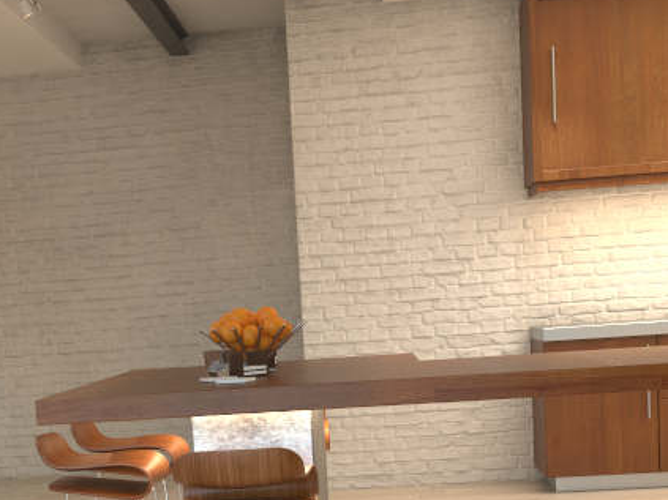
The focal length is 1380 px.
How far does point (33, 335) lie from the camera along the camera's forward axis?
9.92 meters

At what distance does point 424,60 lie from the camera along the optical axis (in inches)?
329

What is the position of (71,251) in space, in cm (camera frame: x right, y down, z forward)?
(-188, 1, 993)

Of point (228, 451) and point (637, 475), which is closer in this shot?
point (228, 451)

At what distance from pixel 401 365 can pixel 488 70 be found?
4.05m

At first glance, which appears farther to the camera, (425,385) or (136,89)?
(136,89)

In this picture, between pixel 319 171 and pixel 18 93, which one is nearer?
pixel 319 171

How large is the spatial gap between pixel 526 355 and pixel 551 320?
3.63 m

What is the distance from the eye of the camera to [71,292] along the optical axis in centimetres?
992

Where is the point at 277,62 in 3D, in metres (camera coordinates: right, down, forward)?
(-0.41, -1.27, 9.94)

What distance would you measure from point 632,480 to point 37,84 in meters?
5.01

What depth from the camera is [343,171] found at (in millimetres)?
8347

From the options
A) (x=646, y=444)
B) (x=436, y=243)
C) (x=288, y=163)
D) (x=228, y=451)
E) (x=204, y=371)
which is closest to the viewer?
(x=228, y=451)

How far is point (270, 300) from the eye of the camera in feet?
32.4

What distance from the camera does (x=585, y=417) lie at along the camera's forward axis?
7672 mm

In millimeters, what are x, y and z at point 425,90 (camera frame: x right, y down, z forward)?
(512, -890, 8351)

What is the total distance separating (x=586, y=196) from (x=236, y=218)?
267 centimetres

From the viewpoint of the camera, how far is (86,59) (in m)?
9.97

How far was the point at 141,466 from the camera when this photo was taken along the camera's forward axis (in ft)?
14.4

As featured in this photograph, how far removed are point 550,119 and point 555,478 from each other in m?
1.97

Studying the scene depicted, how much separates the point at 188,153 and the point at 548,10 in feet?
9.87

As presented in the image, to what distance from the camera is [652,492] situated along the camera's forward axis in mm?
7531

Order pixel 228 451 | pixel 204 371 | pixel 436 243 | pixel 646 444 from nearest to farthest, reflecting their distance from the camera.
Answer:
1. pixel 228 451
2. pixel 204 371
3. pixel 646 444
4. pixel 436 243
